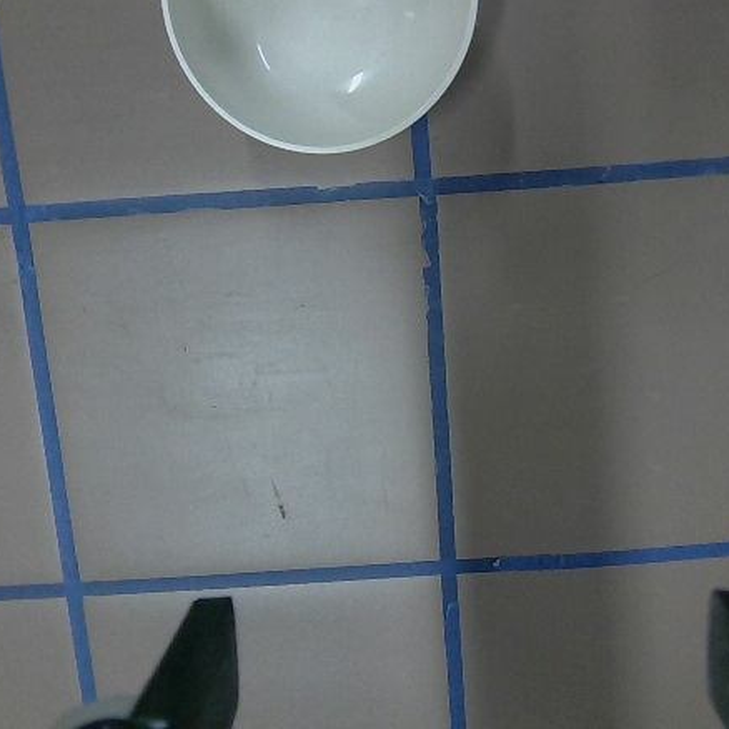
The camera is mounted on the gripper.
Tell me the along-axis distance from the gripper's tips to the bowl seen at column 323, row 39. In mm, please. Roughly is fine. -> About 295 millimetres
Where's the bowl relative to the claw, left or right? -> Left
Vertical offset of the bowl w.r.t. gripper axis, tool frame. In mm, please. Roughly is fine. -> 190 millimetres up
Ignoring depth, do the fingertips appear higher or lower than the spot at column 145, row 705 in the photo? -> Higher
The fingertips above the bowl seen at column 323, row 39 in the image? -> No
